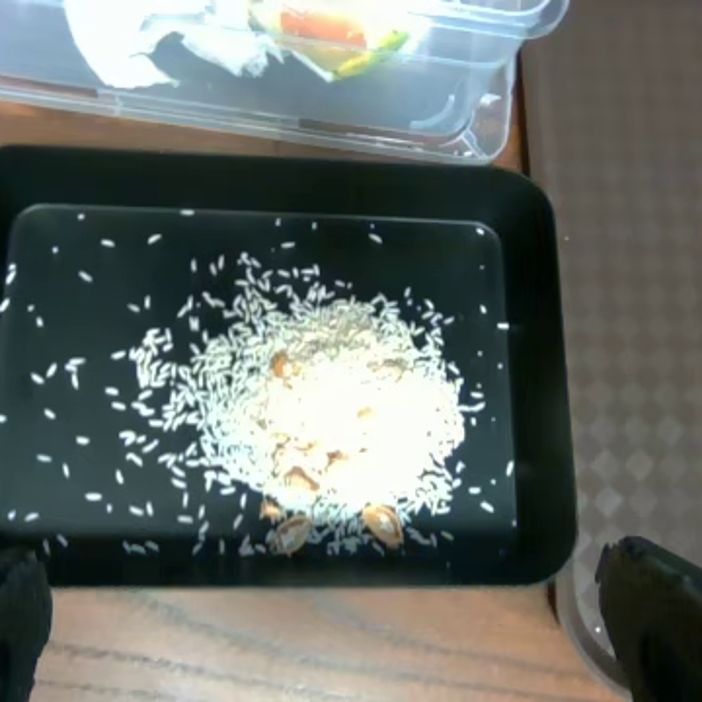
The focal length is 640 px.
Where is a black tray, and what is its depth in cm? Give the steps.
Pixel: (43, 201)
Endpoints: (237, 583), (257, 158)
Span in the image = sqrt((257 - 237)**2 + (583 - 158)**2) = 425 px
Physical span ~ 19.3 cm
Depth = focal length * physical span / span in the image = 640 * 19.3 / 425 = 29.1 cm
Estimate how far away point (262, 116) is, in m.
0.327
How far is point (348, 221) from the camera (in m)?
0.324
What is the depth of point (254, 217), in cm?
32.0
